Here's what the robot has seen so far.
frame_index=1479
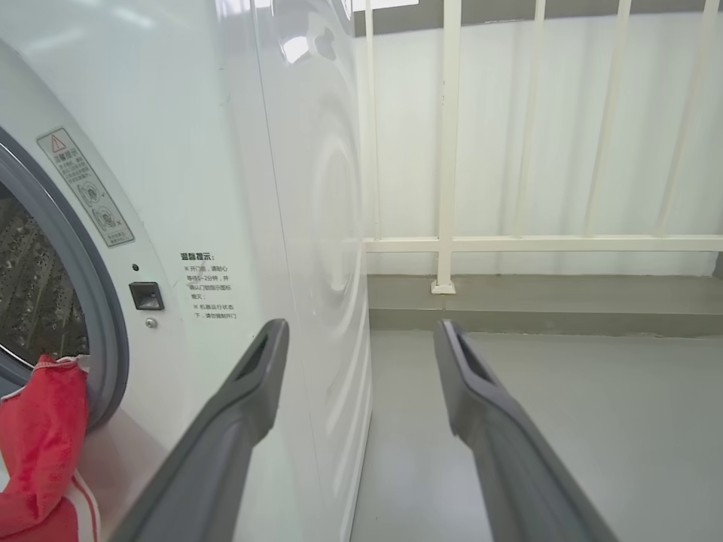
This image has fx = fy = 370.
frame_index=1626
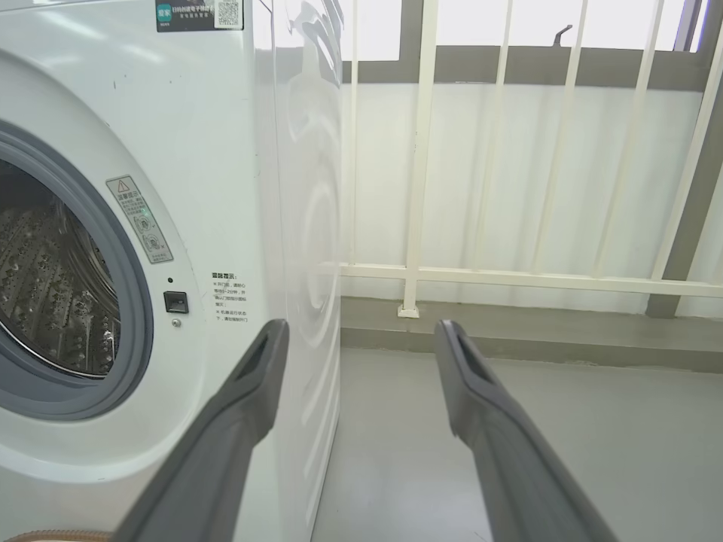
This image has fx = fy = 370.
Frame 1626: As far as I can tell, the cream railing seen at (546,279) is 115.5cm from the camera.
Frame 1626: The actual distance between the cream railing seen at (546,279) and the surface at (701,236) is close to 49.8cm.
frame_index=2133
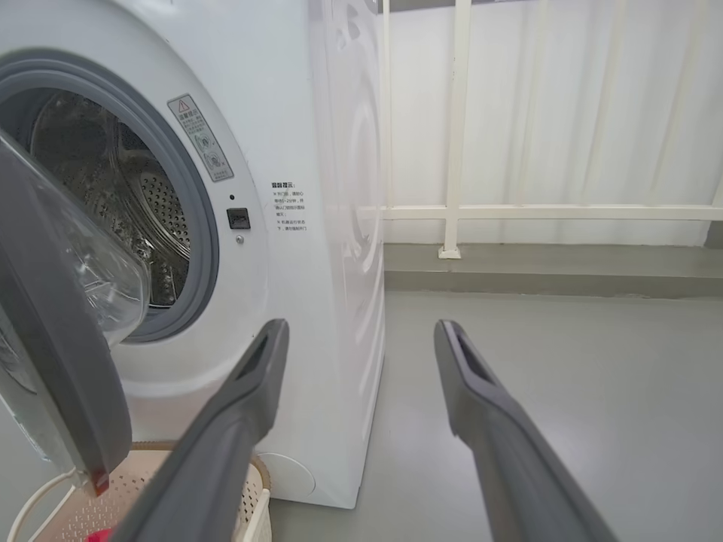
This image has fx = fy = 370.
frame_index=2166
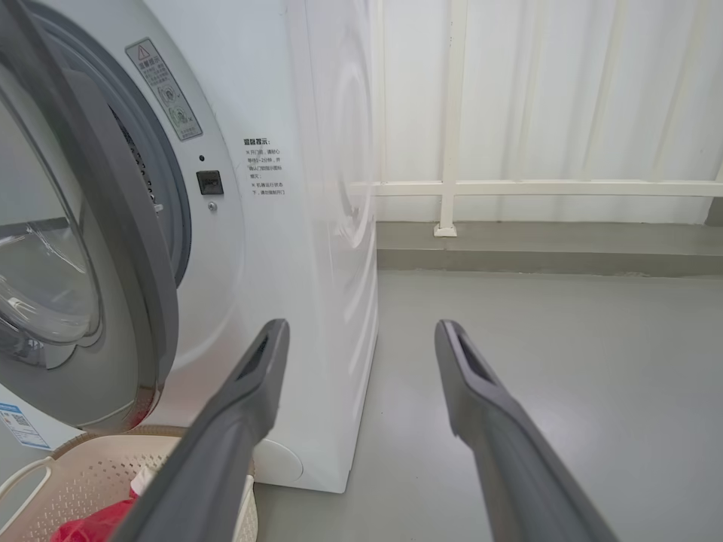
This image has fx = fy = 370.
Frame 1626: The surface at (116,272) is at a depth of 33.7cm.
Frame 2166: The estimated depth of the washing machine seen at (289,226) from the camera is 31.9cm.
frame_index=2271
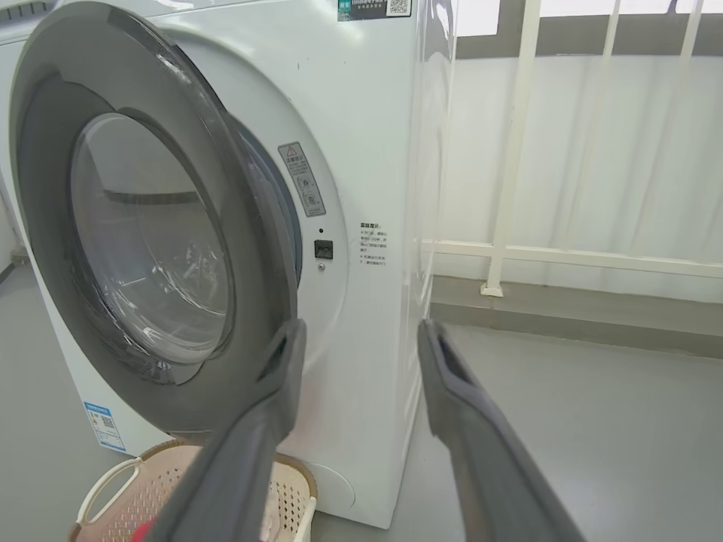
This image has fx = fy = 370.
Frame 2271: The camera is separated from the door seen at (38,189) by 45.2cm.
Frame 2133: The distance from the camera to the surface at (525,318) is 102.8cm.
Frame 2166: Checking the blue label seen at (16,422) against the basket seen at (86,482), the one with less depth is the basket.
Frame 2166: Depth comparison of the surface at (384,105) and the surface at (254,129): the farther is the surface at (384,105).
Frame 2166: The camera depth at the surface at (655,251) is 104.9cm.
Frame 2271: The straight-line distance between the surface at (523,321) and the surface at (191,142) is 112.5cm.
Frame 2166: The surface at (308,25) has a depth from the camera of 28.2cm.
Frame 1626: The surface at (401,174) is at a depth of 116.2cm.
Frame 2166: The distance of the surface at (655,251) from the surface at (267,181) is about 117.2cm.
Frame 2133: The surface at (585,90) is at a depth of 104.8cm.
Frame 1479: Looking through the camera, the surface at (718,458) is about 62.9cm away.
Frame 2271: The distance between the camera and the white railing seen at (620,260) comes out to 112.7cm.
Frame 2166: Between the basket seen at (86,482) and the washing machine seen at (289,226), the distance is 47.3cm.
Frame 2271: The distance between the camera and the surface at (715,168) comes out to 103.0cm.
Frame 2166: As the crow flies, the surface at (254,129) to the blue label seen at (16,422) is 65.3cm.
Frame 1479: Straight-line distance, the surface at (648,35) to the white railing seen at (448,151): 55.2cm.
